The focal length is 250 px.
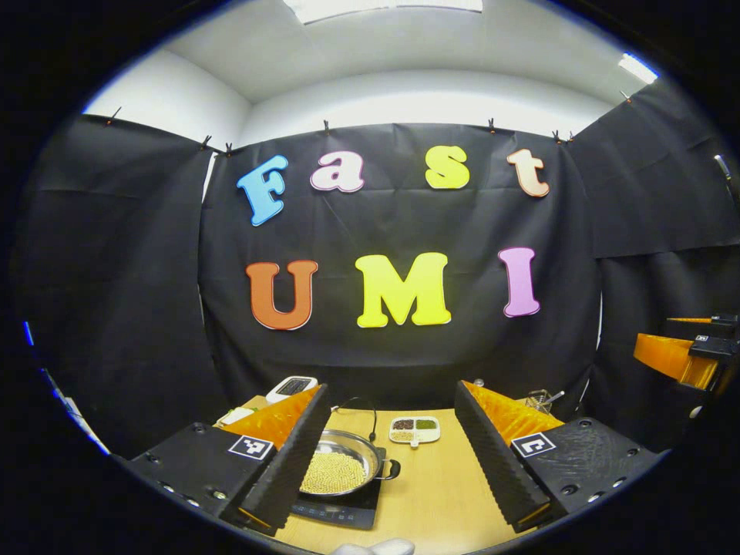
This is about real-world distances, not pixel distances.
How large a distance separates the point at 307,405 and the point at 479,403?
0.294 feet

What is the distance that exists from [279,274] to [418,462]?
841 millimetres

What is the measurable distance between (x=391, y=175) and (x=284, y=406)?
3.058ft

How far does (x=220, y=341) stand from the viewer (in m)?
0.89

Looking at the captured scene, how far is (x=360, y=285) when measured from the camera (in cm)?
86.2

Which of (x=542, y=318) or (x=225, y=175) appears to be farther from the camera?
(x=225, y=175)

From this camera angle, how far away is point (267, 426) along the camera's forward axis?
0.283ft

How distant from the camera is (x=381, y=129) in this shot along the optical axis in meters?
0.89

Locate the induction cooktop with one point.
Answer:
(345, 509)

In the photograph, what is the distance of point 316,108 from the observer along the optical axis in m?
0.98

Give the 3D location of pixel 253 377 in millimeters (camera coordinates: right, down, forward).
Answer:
(-509, 472, 887)

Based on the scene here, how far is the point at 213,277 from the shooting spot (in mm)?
911

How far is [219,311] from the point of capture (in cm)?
88.4

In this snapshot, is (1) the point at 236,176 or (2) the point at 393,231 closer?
(2) the point at 393,231

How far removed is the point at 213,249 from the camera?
931 millimetres

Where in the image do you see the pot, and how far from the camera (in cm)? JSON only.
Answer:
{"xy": [339, 464], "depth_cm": 41.8}

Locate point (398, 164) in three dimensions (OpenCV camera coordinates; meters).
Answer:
(0.103, -0.503, 0.870)

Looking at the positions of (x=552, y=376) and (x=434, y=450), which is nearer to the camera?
(x=434, y=450)

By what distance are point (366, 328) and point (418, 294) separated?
0.743 feet
